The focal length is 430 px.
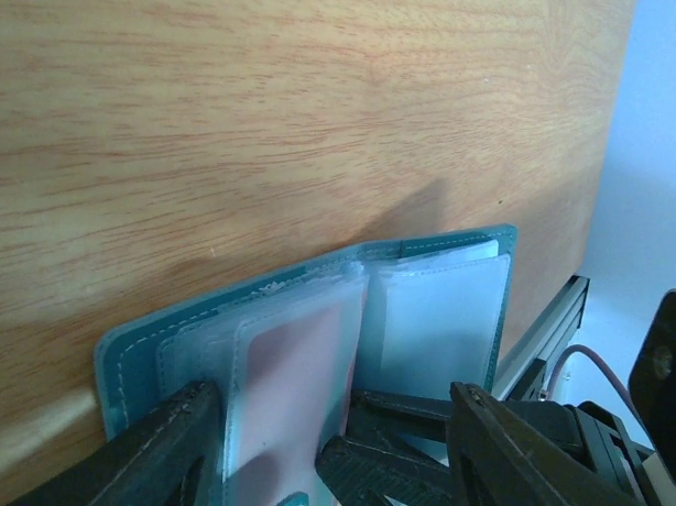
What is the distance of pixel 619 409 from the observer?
585 mm

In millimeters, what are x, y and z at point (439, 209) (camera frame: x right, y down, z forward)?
(44, -19, 187)

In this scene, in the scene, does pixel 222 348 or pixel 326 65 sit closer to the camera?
pixel 222 348

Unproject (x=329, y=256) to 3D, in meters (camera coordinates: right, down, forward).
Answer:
(-0.003, 0.001, 0.132)

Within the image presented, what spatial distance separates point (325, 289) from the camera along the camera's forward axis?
11.5cm

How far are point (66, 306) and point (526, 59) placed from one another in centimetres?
24.0

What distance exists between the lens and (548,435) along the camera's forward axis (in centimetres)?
14.2

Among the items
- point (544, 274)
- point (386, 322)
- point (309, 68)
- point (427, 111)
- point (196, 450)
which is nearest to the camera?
point (196, 450)

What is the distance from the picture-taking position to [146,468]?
2.50 inches

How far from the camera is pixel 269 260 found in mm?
115

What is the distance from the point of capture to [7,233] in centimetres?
6.8

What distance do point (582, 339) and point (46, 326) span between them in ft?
2.156

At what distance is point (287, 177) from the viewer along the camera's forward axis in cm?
11.4

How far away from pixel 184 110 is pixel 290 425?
0.080 m

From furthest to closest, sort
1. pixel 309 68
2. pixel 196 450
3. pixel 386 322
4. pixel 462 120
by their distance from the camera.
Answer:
pixel 462 120
pixel 386 322
pixel 309 68
pixel 196 450

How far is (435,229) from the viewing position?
18.8 cm

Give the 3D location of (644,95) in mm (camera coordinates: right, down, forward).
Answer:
(328, -169, 463)

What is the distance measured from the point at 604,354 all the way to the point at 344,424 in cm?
57.9

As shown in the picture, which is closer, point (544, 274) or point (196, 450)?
point (196, 450)

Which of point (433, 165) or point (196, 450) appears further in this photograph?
point (433, 165)

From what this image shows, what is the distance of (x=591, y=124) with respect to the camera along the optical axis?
391 millimetres

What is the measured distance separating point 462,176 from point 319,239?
9.8cm
